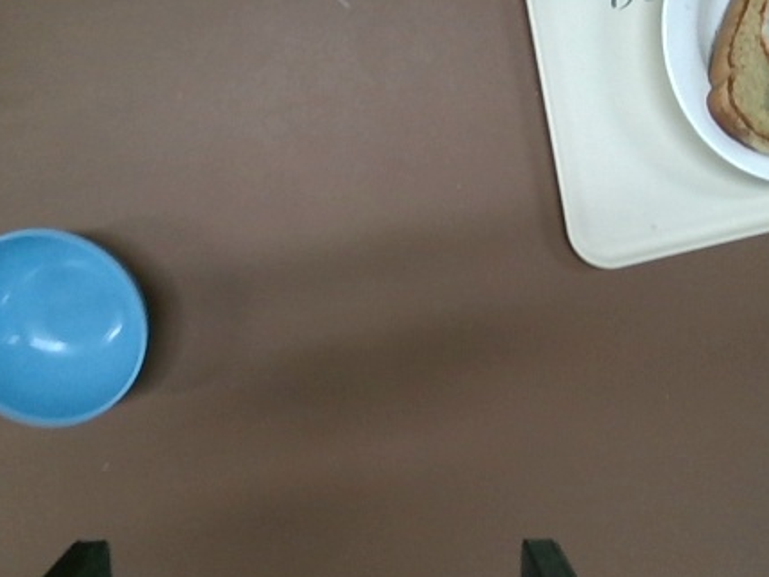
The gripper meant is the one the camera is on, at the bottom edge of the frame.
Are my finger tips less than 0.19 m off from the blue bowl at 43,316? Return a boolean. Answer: false
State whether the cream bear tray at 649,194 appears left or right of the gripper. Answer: Confirmed: right.
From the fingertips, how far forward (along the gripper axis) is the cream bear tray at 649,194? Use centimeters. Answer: About 35.5 cm along the axis.
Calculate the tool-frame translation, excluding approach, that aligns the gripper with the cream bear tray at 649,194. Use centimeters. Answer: It's 22.1 cm to the right and 10.4 cm up.
